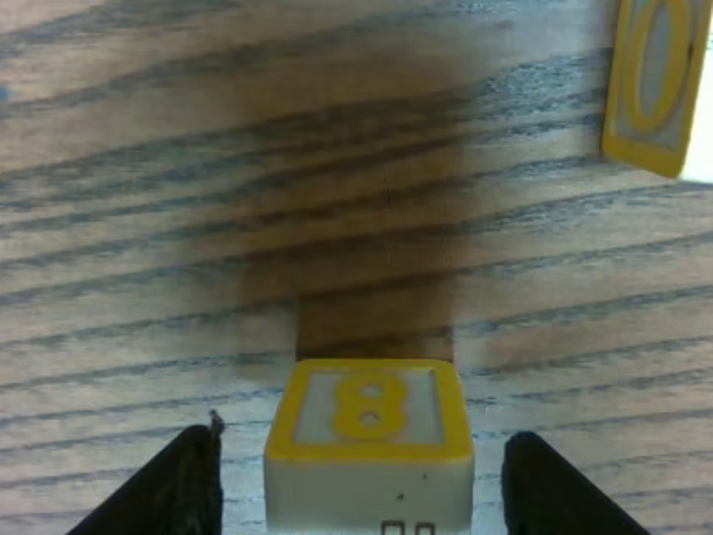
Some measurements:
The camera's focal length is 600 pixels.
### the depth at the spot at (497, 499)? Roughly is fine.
Approximately 12cm

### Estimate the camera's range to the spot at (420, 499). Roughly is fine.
Approximately 8cm

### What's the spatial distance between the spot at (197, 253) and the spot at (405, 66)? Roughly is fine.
Approximately 5cm

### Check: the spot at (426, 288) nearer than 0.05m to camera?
No

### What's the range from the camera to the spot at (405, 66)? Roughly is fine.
Approximately 9cm

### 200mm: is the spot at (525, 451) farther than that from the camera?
No

